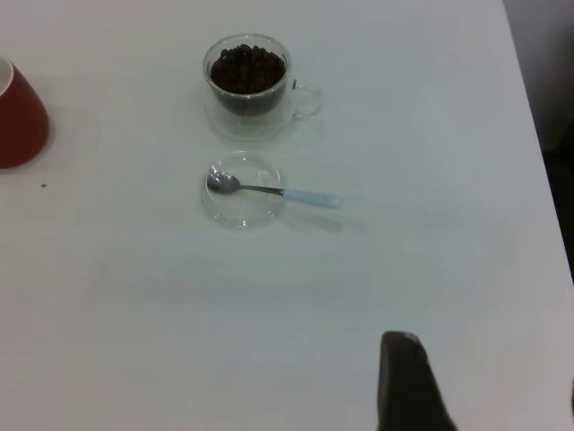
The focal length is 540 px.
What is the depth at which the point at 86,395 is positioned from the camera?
451 mm

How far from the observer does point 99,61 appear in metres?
0.637

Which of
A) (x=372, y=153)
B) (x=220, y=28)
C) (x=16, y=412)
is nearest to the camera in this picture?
(x=16, y=412)

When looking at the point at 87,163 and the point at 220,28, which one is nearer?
the point at 87,163

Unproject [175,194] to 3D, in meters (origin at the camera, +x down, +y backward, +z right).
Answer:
(-0.026, -0.547, -0.107)

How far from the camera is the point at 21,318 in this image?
48.3 cm

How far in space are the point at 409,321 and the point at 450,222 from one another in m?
0.112

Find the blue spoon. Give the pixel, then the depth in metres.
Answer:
(278, 190), 0.548 metres

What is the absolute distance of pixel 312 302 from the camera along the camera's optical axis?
1.615 ft

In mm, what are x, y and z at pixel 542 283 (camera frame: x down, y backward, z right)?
(57, -501, 236)

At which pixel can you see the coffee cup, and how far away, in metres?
[247, 77], 0.545 metres

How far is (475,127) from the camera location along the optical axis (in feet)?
1.931

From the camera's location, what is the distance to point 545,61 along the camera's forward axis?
935 millimetres

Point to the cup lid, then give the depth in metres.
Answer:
(241,194), 0.548 metres

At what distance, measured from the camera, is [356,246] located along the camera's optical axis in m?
0.519

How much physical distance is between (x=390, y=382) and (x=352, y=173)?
470 millimetres

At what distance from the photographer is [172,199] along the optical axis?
544 mm

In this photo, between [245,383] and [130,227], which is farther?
[130,227]

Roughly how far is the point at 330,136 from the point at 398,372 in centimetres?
49.7

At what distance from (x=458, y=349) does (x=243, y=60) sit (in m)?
0.341
